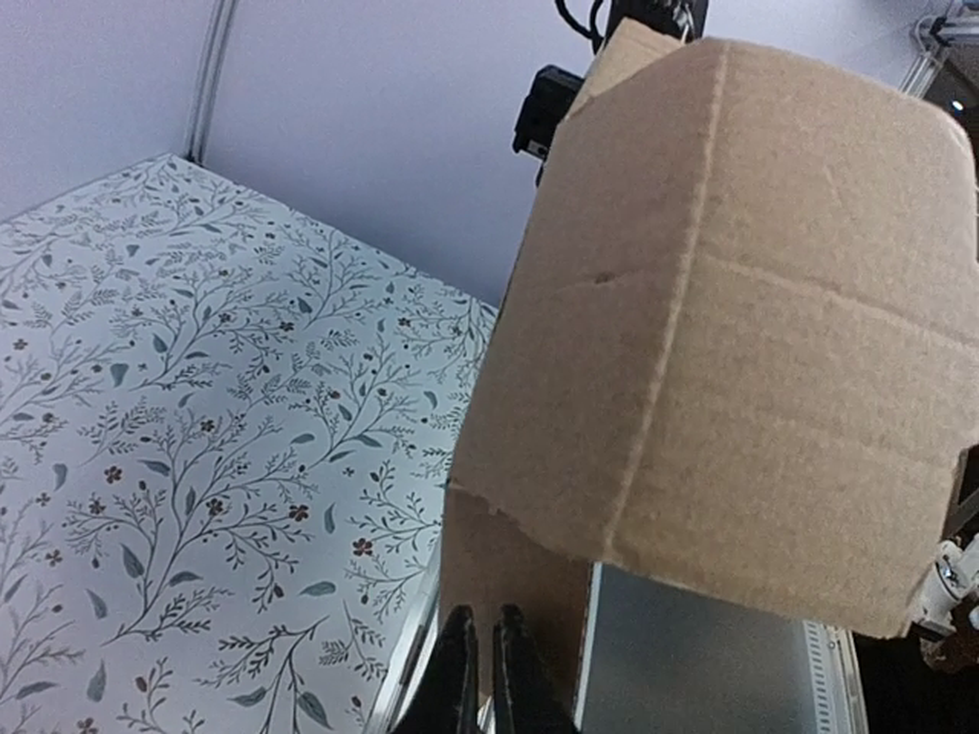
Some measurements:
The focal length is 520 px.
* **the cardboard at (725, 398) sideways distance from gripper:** Right by 2.4cm.
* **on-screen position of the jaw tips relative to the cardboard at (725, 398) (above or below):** Below.
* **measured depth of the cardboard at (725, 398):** 4.9cm.
